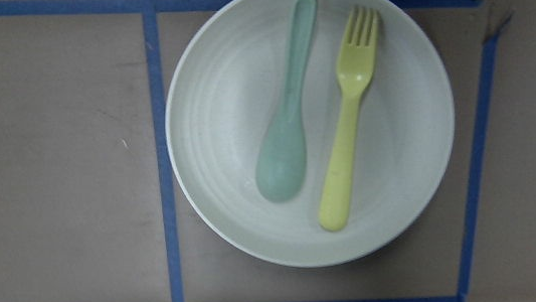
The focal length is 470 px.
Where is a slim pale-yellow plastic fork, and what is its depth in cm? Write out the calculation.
Location: (356, 58)
Edge pixels: (326, 230), (365, 8)
Size in pixels = √((365 − 326)² + (230 − 8)²) = 225 px
Actual size ≈ 16.5 cm
Depth = focal length × actual size / size in pixels = 470 × 16.5 / 225 = 34.5 cm
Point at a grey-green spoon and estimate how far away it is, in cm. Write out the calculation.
Location: (281, 169)
Edge pixels: (274, 200), (316, 8)
Size in pixels = √((316 − 274)² + (200 − 8)²) = 197 px
Actual size ≈ 14.5 cm
Depth = focal length × actual size / size in pixels = 470 × 14.5 / 197 = 34.6 cm
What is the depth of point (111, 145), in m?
0.353
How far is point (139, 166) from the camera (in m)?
0.359
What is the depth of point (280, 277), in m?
0.396
